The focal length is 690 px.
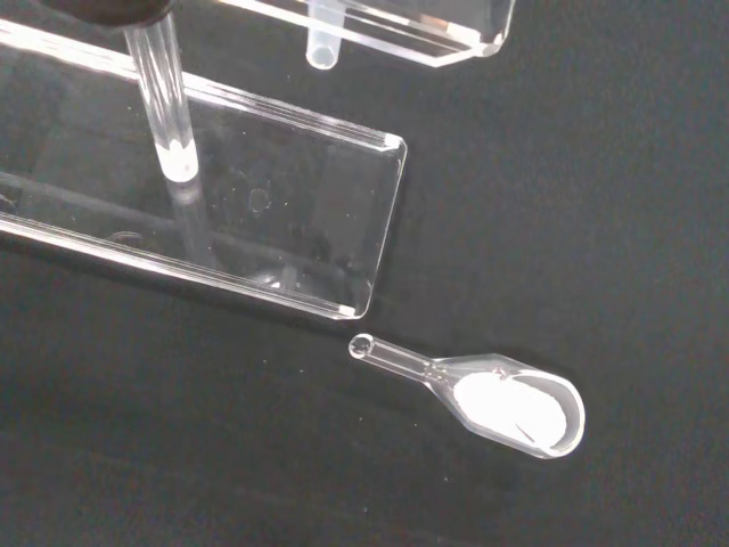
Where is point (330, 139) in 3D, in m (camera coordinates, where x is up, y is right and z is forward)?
(0.067, -0.018, 0.344)

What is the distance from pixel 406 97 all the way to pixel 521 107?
0.062 m

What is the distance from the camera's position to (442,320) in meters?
0.324

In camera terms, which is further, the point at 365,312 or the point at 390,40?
the point at 365,312

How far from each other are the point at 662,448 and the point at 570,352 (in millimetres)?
59

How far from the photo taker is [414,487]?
0.979 ft

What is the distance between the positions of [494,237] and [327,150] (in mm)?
93

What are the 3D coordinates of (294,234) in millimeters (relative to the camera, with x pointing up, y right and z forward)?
(19, -34, 325)

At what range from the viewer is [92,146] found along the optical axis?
323mm

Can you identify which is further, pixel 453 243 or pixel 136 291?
pixel 453 243

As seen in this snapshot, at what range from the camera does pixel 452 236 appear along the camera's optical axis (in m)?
0.339

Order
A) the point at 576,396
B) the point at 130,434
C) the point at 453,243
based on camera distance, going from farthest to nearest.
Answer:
the point at 453,243 → the point at 576,396 → the point at 130,434

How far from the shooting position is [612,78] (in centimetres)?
38.4

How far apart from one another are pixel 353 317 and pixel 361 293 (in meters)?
0.012

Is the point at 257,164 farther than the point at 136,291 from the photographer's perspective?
Yes

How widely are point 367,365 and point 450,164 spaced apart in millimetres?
112

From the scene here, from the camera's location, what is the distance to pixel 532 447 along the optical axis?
307mm

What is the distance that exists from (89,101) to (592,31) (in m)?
0.269

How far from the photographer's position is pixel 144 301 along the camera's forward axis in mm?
305

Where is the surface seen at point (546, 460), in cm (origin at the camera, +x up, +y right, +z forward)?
(-8.3, 7.9, 31.1)

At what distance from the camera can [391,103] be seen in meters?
0.357

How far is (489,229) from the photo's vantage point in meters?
0.343

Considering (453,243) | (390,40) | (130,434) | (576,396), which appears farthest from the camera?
(453,243)
